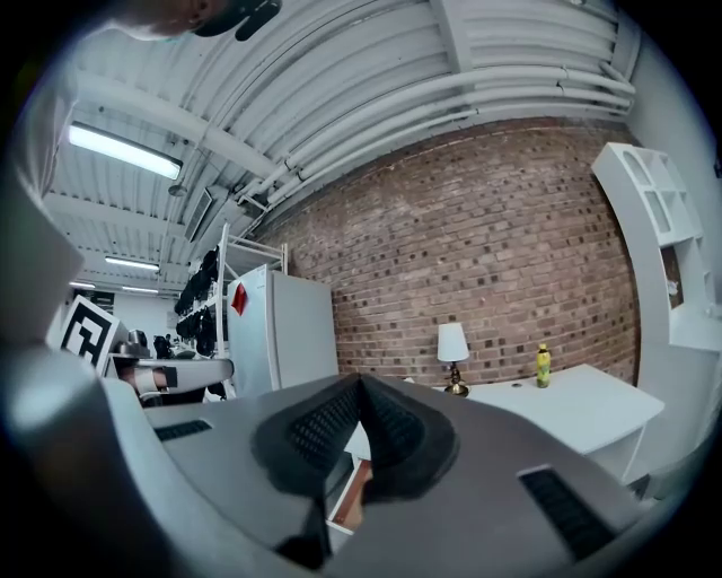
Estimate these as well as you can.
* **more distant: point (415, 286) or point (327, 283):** Point (327, 283)
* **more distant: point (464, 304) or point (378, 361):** Point (378, 361)
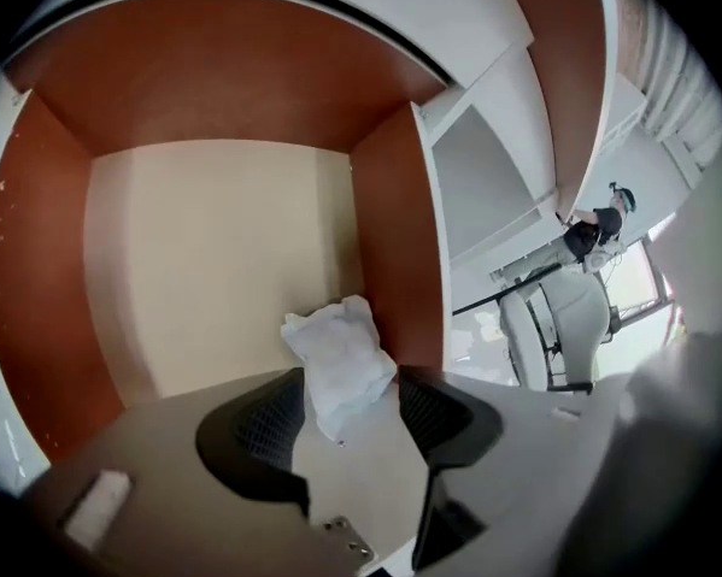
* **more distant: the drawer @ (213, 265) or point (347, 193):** Point (347, 193)
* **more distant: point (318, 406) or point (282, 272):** Point (282, 272)
